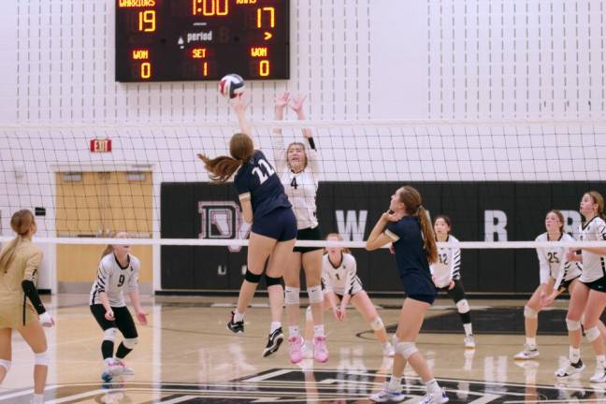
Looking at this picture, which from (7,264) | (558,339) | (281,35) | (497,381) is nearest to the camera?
(7,264)

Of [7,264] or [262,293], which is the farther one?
[262,293]

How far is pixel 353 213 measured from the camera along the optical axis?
1956 centimetres

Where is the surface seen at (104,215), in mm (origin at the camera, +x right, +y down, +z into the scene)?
(-4177, 285, 20203)

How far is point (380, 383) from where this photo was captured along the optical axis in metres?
9.67

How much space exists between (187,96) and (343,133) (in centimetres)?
343

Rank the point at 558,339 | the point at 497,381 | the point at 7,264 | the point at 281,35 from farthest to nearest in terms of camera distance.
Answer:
the point at 281,35
the point at 558,339
the point at 497,381
the point at 7,264

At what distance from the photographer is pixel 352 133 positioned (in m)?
19.3

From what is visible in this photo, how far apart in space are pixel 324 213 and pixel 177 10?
4.99 meters

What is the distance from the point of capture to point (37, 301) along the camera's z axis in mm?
8008

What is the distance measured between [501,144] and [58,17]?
31.9 feet

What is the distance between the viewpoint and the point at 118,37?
742 inches

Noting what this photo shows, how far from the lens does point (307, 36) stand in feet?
64.3

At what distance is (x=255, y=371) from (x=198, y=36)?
9.59m

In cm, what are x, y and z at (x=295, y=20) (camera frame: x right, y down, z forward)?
(-16, -371, 1961)

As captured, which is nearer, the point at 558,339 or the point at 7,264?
the point at 7,264

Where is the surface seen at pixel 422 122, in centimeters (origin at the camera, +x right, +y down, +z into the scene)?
(122, -81, 980)

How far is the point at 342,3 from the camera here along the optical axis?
1950 centimetres

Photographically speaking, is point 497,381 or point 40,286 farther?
point 40,286

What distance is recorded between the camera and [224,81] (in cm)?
830

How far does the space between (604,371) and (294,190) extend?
12.1 feet

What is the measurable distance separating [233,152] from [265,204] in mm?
507

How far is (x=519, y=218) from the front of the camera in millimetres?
18984
